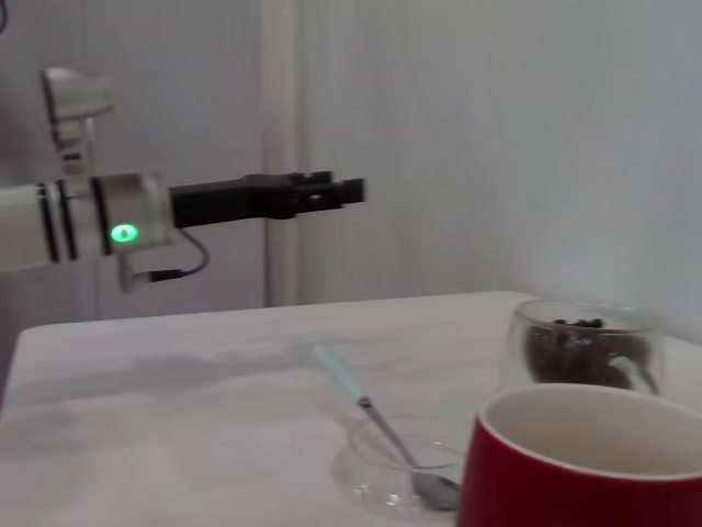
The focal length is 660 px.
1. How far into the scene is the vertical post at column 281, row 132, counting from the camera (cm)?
around 178.0 centimetres
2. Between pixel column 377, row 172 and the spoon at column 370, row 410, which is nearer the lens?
the spoon at column 370, row 410
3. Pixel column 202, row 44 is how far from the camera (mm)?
around 1595 millimetres
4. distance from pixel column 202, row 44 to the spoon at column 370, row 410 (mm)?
around 1406 millimetres
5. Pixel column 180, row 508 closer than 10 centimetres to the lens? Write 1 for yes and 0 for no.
0
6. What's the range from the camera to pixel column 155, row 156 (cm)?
around 159.6 centimetres
